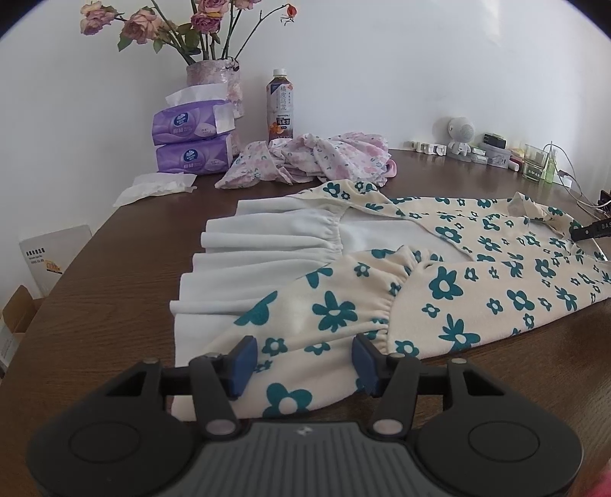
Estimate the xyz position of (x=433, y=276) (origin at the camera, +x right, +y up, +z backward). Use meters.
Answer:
(0.096, 0.000, -0.200)

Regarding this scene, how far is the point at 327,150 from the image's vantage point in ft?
1.328

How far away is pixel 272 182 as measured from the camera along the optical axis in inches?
16.90

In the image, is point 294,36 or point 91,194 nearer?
point 294,36

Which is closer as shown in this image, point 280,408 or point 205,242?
point 280,408

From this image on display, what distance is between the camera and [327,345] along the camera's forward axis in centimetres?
16.2

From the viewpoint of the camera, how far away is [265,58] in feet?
1.798

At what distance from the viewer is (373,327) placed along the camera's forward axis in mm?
174

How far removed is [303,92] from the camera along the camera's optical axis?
61.9 cm

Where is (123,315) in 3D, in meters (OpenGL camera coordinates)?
(-0.146, -0.031, -0.194)

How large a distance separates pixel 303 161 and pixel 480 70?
751mm

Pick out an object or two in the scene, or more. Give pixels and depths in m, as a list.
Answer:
- brown wooden table (114, 298): 0.211 m
- drink bottle (281, 107): 0.583 m
- dress (332, 306): 0.182 m
- crumpled pink floral garment (316, 158): 0.415 m

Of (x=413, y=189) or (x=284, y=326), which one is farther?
(x=413, y=189)

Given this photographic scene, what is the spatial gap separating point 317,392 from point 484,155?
898 mm

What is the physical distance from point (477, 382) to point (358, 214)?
0.872 ft

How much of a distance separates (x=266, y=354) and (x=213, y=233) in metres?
0.135

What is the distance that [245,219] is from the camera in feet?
0.885

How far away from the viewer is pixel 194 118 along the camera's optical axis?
413 mm
